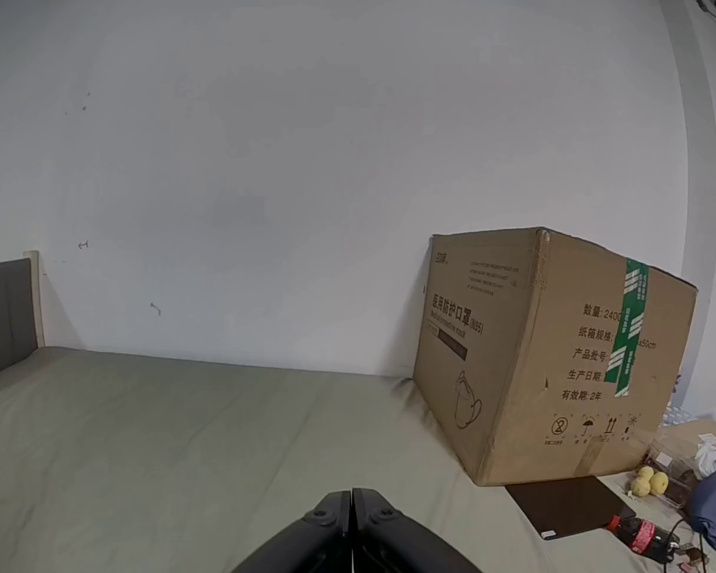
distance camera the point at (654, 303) Approximately 53.7cm.
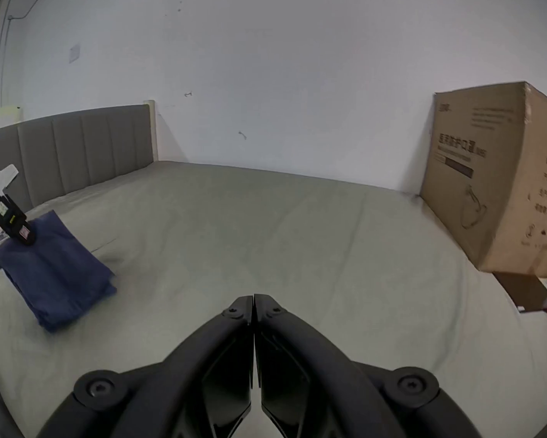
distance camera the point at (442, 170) Approximately 72.0cm.
